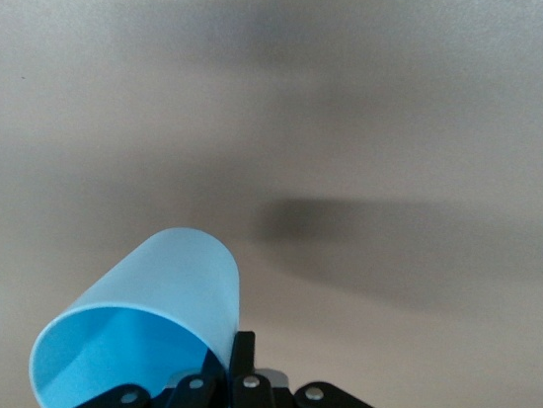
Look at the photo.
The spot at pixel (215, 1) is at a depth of 198mm.
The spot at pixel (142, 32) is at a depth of 215mm.
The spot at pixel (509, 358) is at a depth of 249mm.
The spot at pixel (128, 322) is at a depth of 197mm.
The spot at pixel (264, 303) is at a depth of 284mm.
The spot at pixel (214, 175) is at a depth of 245mm.
